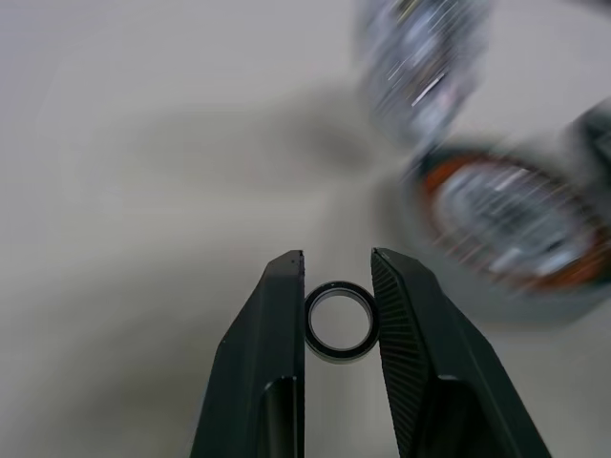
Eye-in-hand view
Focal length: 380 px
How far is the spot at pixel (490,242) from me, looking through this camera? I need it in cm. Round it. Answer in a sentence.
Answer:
By my estimate, the spot at pixel (490,242) is 14cm from the camera.
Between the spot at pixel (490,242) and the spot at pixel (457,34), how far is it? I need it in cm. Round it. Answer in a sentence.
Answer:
Between the spot at pixel (457,34) and the spot at pixel (490,242), the distance is 10cm.
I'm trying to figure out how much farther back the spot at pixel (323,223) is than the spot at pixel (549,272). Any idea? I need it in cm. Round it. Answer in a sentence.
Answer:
Along the viewing axis, the spot at pixel (323,223) lies beyond the spot at pixel (549,272) by 3cm.
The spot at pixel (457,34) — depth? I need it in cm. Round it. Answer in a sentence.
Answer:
The spot at pixel (457,34) sits 16cm from the camera.
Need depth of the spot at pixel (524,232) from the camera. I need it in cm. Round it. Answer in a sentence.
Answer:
Along the camera's viewing axis, the spot at pixel (524,232) is 14cm out.
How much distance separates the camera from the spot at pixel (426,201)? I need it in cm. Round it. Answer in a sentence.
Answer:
The spot at pixel (426,201) appears at a camera distance of 16cm.
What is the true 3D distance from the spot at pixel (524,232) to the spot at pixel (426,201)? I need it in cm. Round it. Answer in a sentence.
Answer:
The segment joining the spot at pixel (524,232) and the spot at pixel (426,201) has a length of 4cm.
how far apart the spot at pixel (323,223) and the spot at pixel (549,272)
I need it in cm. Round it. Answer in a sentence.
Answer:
The distance from the spot at pixel (323,223) to the spot at pixel (549,272) is 9cm.
